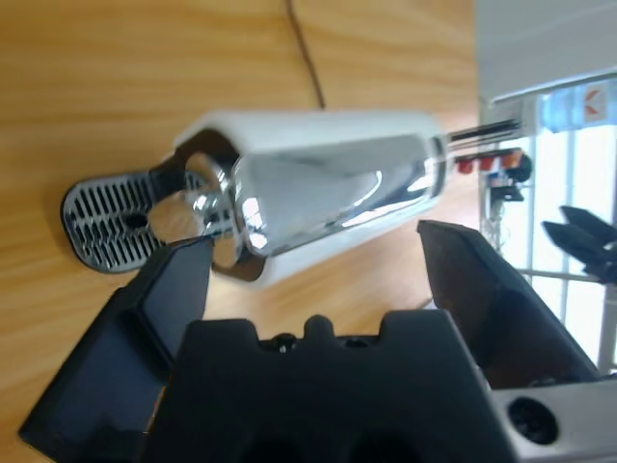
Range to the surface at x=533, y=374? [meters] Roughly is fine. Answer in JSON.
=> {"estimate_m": 0.07}
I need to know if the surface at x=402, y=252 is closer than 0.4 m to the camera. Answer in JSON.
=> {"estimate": false}
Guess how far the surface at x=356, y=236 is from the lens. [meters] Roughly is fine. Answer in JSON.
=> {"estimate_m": 0.19}
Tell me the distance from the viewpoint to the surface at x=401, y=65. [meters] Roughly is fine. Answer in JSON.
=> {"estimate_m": 0.54}
